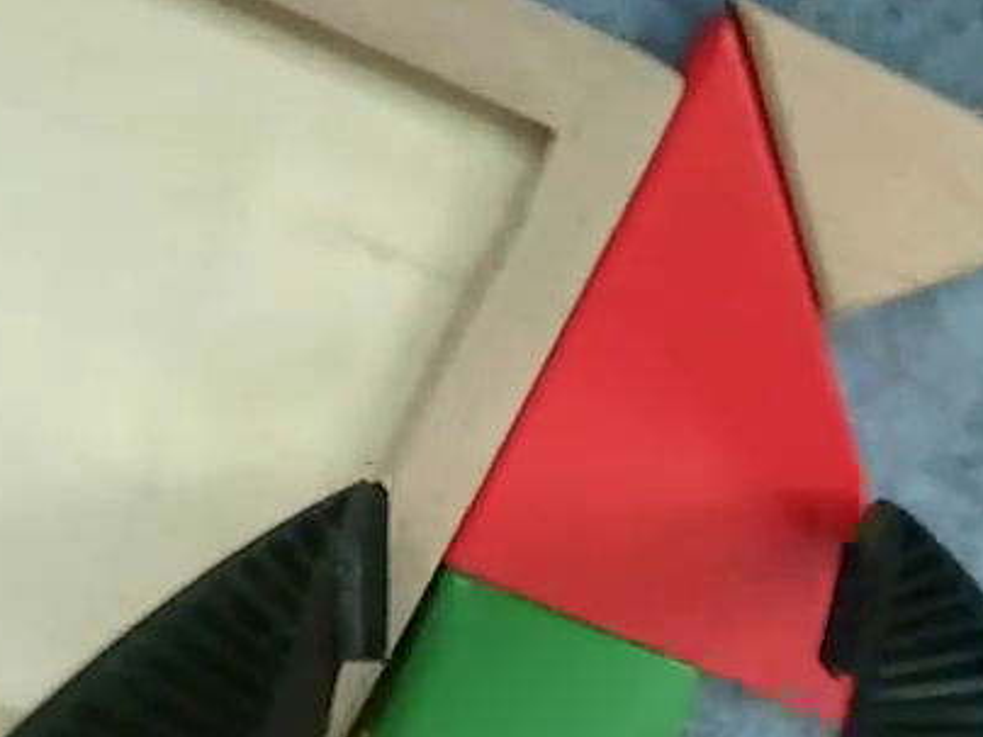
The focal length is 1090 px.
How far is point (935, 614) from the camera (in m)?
0.098
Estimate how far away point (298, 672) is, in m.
0.096
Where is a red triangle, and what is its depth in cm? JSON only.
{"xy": [687, 395], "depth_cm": 12.4}
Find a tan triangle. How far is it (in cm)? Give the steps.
Pixel: (894, 173)
Endpoints: (840, 311), (944, 97)
Size in the image = sqrt((944 - 840)^2 + (311 - 97)^2) = 238 px
True size ≈ 2.6 cm
Depth = focal length * true size / size in the image = 1090 * 2.6 / 238 = 11.9 cm
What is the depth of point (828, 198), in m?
0.117
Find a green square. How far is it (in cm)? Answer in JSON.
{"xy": [517, 711], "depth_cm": 13.5}
